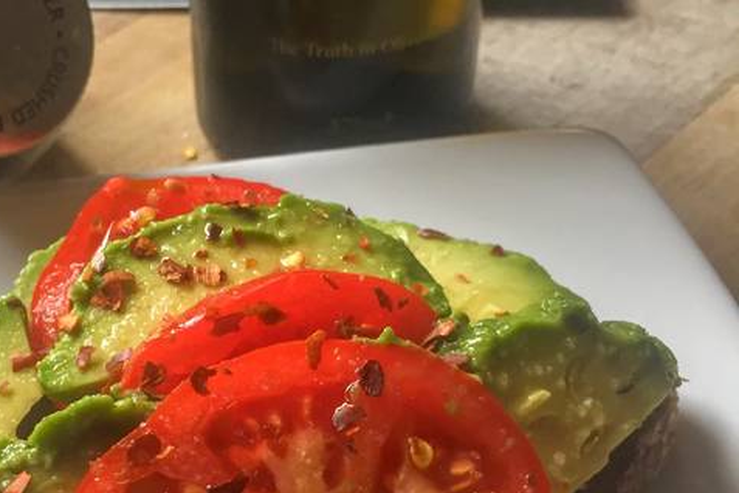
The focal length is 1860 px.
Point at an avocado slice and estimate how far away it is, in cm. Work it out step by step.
Pixel: (213, 267)
Opposite edges: (42, 360), (395, 239)
Apparent span = sqrt((395 - 42)^2 + (360 - 239)^2) = 373 px
True span: about 6.3 cm
Distance = focal length * true span / apparent span = 1860 * 6.3 / 373 = 31.4 cm
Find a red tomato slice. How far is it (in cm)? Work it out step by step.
Pixel: (273, 323)
Opposite edges: (127, 363), (412, 292)
Apparent span = sqrt((412 - 127)^2 + (363 - 292)^2) = 294 px
True span: about 4.7 cm
Distance = focal length * true span / apparent span = 1860 * 4.7 / 294 = 29.7 cm
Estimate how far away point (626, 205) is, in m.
0.377
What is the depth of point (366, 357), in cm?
28.2
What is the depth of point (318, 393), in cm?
28.1
